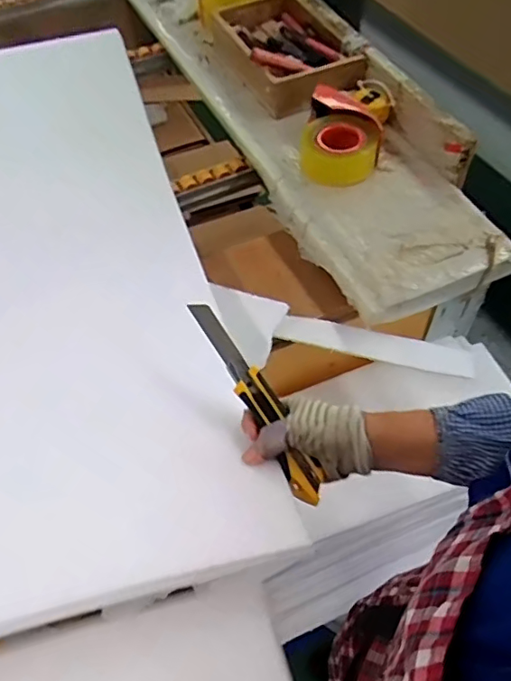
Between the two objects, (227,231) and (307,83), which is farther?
(227,231)

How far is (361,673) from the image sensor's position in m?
0.474

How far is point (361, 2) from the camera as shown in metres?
2.458

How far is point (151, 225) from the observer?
0.992 metres

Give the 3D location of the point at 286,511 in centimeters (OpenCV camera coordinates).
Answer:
(2.7, 14.6, 44.9)

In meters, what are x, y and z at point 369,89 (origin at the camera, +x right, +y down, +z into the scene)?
(0.185, -0.402, 0.932)

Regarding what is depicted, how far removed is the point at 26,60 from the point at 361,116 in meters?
0.669

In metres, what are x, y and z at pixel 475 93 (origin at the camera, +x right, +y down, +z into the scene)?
(0.885, -0.984, 2.309)

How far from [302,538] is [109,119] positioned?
92.5 cm

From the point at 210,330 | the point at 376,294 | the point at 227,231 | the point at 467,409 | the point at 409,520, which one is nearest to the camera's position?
the point at 467,409

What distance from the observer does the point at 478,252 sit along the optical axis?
2.569 feet

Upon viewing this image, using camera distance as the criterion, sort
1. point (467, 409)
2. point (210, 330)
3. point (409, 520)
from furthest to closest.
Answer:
1. point (409, 520)
2. point (210, 330)
3. point (467, 409)

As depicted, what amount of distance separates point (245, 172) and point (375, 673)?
762mm

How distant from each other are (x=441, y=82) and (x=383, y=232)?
81.52 inches

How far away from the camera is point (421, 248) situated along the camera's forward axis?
782mm

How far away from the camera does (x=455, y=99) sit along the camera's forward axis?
2.407m

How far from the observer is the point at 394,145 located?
927mm

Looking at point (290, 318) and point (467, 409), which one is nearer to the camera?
point (467, 409)

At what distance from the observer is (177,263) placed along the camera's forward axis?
0.976 meters

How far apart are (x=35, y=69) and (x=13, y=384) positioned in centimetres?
64.6

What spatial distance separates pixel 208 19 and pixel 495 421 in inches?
38.46

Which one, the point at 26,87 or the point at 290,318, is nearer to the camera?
the point at 290,318

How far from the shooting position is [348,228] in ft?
2.636
